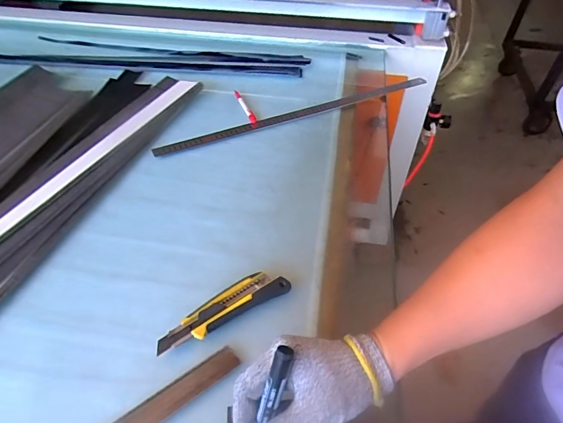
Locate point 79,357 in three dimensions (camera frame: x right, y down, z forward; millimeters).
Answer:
(-233, 168, 440)

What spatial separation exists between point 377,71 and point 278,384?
37.48 inches

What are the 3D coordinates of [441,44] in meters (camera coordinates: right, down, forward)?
(0.420, -0.440, 1.007)

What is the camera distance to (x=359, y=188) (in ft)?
4.49

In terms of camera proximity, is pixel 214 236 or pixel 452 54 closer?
pixel 214 236

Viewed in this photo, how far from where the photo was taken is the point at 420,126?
3.844 ft

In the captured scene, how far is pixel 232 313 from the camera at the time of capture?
448 millimetres

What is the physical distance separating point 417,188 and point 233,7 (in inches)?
44.23

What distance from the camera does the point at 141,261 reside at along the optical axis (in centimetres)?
53.6

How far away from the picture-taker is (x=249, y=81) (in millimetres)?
923

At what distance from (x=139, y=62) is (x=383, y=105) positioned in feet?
2.25

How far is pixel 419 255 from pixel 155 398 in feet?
4.58

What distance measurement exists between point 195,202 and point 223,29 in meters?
0.71

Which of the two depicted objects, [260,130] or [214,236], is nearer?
[214,236]

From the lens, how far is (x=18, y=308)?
1.568 ft

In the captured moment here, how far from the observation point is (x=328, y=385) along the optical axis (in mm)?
293

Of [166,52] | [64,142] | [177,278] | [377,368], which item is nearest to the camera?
[377,368]

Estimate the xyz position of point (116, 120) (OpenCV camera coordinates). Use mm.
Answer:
(-319, -177, 739)

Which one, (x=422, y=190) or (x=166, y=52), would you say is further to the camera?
(x=422, y=190)

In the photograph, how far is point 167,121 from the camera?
727 mm

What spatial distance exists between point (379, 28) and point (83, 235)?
91.4cm

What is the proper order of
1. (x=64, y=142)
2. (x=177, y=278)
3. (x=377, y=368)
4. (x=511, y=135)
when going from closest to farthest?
1. (x=377, y=368)
2. (x=177, y=278)
3. (x=64, y=142)
4. (x=511, y=135)

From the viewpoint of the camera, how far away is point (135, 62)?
96.7 centimetres
